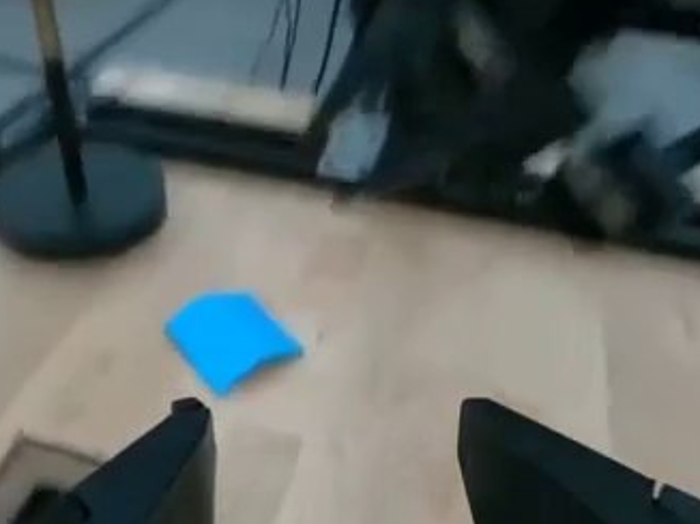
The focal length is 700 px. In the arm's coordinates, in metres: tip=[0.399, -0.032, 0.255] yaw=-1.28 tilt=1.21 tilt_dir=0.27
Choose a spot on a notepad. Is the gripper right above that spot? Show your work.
Notepad: at (232, 338)
Spot straight below the gripper: below the picture
Offset right in the picture ≈ -0.021 m
Offset up in the picture ≈ 0.284 m
Picture right, in the arm's axes = (cos(yaw), sin(yaw)) = (cos(-1.28), sin(-1.28)) = (0.287, -0.958)
Picture up, in the arm's axes = (-sin(yaw), cos(yaw)) = (0.958, 0.287)
Move = offset right · picture right + offset up · picture up = -0.021 · (0.287, -0.958) + 0.284 · (0.958, 0.287) = (0.266, 0.102) m
New position = tip + move = (0.399, -0.032) + (0.266, 0.102) = (0.665, 0.070) m
Length of the move = √(0.266² + 0.102²) = 0.285 m
Lined up (within 0.02 m)? 0.285 ≥ 0.02, so no
